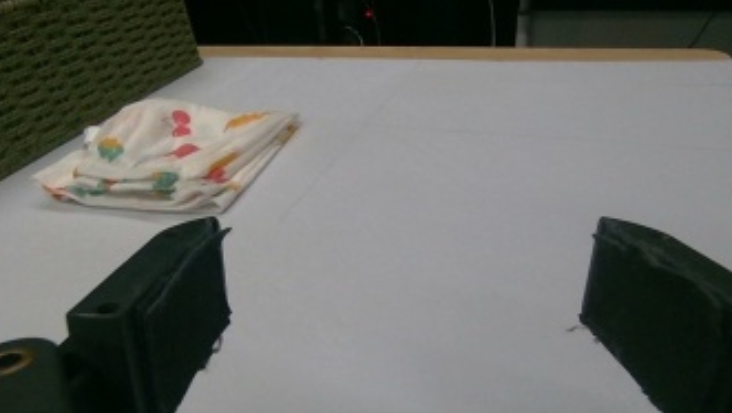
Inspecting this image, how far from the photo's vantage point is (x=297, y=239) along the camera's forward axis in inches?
10.88

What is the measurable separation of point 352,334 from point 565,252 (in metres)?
0.114

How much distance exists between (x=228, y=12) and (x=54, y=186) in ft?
5.653

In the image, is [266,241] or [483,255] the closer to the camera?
[483,255]

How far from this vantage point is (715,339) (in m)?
0.069

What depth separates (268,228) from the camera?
28.9cm

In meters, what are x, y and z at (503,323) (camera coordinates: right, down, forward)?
(0.060, 0.052, 0.209)

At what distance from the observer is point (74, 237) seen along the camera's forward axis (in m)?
0.308

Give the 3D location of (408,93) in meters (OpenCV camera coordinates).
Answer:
(0.037, -0.099, 0.429)

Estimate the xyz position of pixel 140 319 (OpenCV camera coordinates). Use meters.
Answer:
(-0.031, 0.016, 0.065)

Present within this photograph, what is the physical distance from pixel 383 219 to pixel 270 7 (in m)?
1.703

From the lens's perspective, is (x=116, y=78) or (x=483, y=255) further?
(x=116, y=78)

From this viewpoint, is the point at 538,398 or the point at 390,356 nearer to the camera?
the point at 538,398

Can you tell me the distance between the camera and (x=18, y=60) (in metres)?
0.392

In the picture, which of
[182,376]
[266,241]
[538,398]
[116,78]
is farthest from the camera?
[116,78]

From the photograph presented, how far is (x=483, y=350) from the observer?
0.198 m

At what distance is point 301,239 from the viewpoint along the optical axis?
0.276m

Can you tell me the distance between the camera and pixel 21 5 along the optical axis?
0.392 m

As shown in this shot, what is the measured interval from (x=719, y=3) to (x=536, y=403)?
1695 millimetres

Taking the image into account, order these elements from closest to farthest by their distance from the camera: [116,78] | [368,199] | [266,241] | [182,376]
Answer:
[182,376], [266,241], [368,199], [116,78]

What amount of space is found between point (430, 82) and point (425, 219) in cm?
20.7

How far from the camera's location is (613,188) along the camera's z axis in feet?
0.919
